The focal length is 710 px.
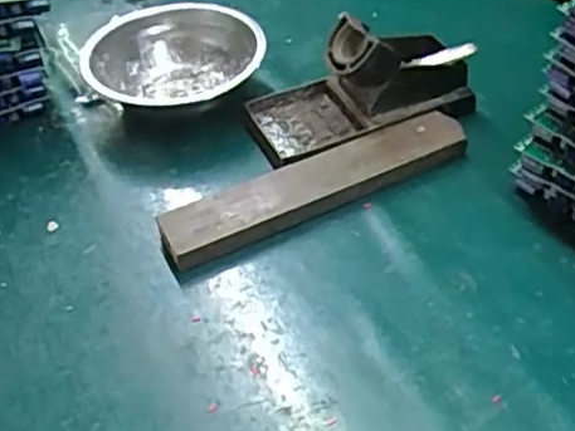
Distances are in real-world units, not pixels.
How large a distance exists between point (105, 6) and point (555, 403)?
51.2 cm

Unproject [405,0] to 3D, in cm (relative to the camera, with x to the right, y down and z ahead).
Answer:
(10.5, -19.0, 61.4)

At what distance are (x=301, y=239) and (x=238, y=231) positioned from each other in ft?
0.128

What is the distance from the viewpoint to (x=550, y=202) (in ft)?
1.391

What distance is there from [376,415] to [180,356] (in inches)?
4.09

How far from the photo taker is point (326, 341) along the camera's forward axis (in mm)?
369

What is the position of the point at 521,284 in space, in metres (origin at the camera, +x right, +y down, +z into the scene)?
(0.129, 0.038, 0.387)

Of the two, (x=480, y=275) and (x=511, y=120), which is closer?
(x=480, y=275)

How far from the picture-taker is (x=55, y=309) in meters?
0.389

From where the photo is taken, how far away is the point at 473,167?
45.6cm

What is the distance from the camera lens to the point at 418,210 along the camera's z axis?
43.0cm

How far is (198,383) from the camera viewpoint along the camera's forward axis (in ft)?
1.161

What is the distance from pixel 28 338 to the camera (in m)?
0.376

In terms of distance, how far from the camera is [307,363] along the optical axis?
1.185ft

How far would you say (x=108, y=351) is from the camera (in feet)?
1.214

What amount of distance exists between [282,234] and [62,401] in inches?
5.92

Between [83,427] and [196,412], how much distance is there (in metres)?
0.053

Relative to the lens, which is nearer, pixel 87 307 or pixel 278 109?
pixel 87 307

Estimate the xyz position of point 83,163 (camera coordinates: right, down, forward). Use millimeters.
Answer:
(-135, -34, 470)

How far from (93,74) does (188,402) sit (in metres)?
0.251

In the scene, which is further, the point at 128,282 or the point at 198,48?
the point at 198,48

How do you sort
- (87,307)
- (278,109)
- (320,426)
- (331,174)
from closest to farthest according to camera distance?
1. (320,426)
2. (87,307)
3. (331,174)
4. (278,109)

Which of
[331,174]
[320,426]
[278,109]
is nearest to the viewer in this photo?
[320,426]
